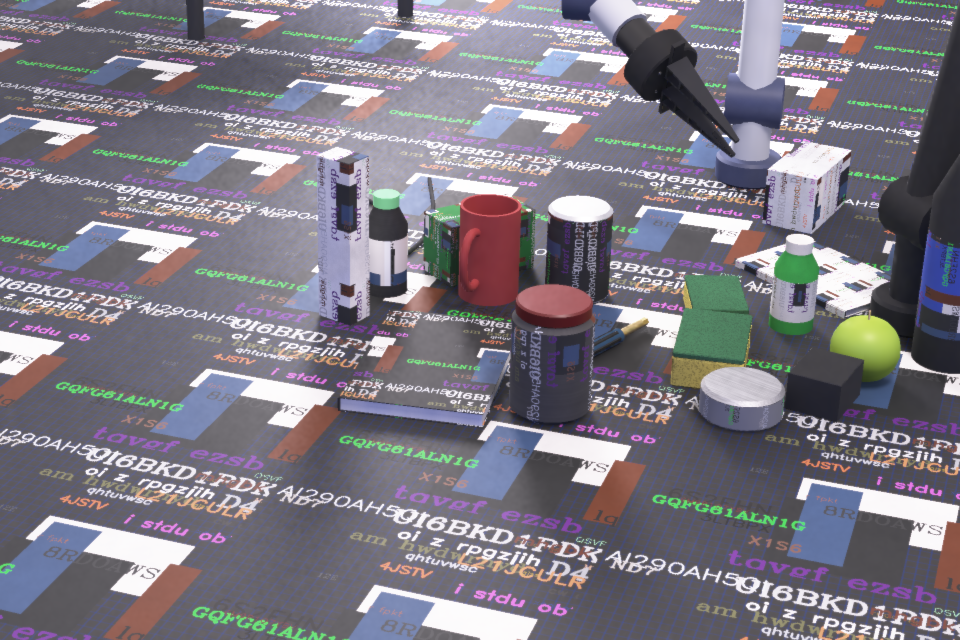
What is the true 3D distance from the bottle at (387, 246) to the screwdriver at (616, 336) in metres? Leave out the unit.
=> 0.29
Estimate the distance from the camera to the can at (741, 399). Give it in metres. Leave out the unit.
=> 1.79
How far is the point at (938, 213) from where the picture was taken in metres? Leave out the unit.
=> 1.88
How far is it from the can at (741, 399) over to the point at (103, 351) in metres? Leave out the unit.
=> 0.68
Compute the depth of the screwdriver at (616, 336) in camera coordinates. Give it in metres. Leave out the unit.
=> 1.96
